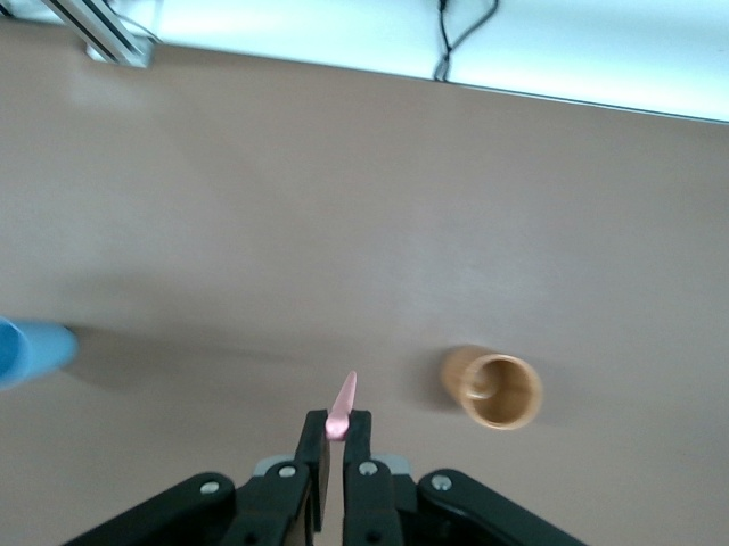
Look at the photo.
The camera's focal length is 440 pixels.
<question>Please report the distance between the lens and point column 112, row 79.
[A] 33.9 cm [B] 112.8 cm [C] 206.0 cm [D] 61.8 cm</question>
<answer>D</answer>
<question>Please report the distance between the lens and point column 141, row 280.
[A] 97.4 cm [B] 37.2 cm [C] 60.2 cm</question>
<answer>C</answer>
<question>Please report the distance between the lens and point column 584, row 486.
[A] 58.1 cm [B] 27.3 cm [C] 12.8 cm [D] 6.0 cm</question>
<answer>A</answer>
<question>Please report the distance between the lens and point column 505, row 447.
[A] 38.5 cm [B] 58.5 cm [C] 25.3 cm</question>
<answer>B</answer>
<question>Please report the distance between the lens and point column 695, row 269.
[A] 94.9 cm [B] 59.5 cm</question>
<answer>B</answer>
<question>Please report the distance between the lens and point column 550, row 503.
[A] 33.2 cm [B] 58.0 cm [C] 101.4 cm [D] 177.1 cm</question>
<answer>B</answer>
